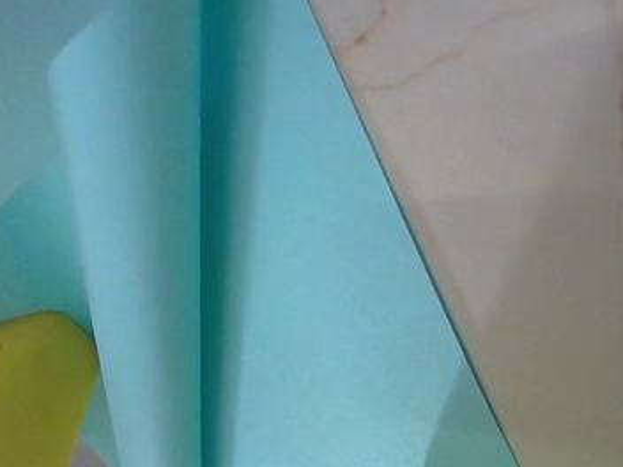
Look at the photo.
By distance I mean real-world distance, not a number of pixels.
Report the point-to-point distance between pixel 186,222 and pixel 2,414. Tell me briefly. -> It comes to 1.8 inches.
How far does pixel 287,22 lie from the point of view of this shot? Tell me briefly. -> Roughly 2.7 inches from the viewpoint.
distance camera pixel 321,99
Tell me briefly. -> Pixel 321,99 sits about 2.8 inches away.
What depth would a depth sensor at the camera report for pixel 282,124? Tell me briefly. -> It's about 3.0 inches away.
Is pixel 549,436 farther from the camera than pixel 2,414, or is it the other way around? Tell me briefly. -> Pixel 2,414 is the farther one.
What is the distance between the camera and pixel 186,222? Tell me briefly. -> About 3.5 inches from the camera.
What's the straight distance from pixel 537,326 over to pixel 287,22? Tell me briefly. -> 1.5 inches or so.
